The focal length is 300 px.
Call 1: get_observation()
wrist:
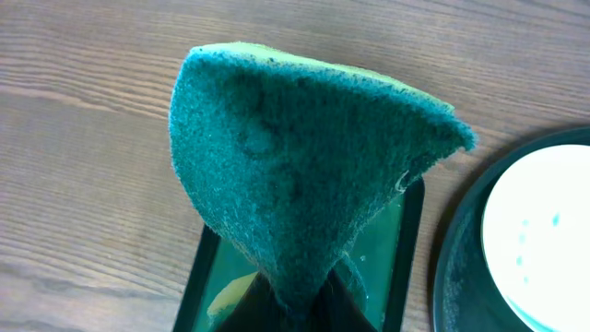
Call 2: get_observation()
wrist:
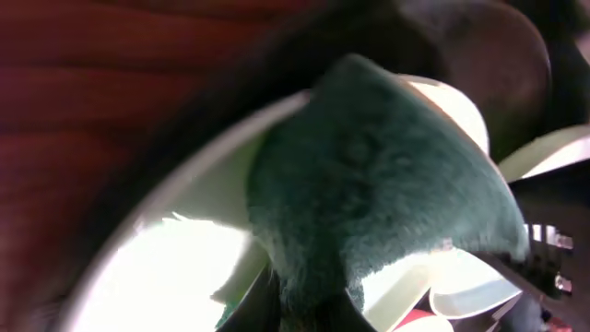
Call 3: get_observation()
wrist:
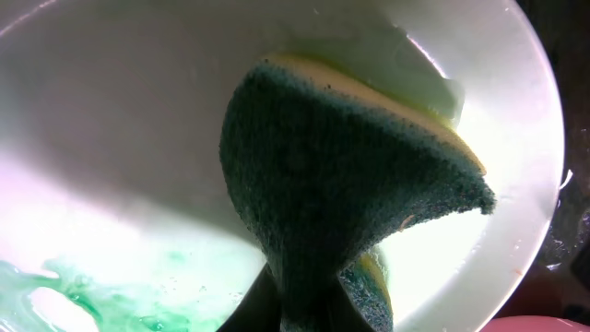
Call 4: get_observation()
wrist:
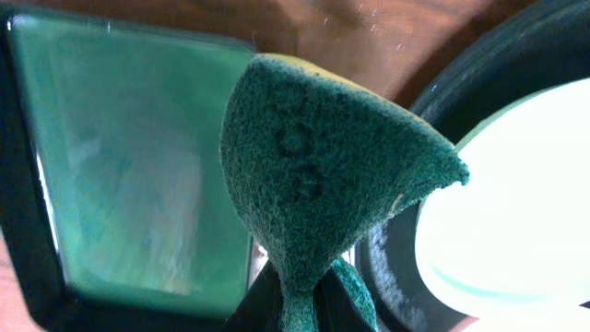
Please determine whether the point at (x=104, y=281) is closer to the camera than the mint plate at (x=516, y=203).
no
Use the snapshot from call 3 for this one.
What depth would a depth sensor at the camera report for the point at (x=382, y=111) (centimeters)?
Approximately 7.7 cm.
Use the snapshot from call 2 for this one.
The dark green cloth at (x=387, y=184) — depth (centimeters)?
Around 8.6 cm.
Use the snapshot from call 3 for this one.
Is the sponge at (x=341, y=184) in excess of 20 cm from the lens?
no
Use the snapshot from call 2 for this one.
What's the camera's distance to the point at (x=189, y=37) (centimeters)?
Maybe 7.4 cm.
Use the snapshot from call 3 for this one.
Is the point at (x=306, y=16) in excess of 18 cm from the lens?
no
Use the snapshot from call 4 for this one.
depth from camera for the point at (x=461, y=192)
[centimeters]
Approximately 21.8 cm.
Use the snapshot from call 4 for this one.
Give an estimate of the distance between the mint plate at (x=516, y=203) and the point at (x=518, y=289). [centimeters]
Looks like 8.8 cm.
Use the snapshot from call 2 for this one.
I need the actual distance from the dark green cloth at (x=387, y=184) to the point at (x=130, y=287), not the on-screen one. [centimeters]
Straight line: 9.1 cm.
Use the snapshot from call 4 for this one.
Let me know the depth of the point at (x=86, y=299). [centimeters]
29.0 cm from the camera.
